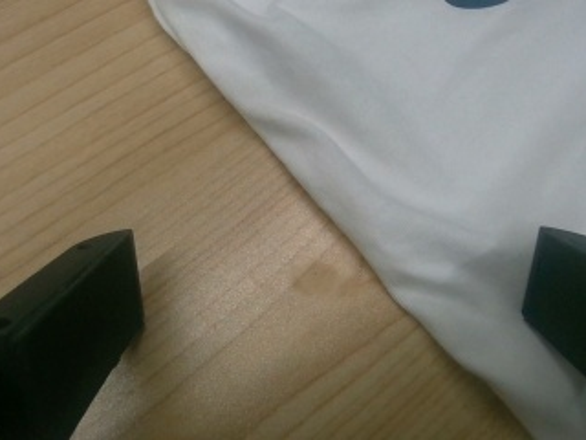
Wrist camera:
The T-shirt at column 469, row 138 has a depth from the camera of 114 mm.
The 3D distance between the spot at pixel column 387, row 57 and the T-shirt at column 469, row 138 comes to 36 mm.
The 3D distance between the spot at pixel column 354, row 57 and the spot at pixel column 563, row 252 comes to 80 mm.
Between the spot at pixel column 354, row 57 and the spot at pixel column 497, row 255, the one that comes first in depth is the spot at pixel column 497, row 255.
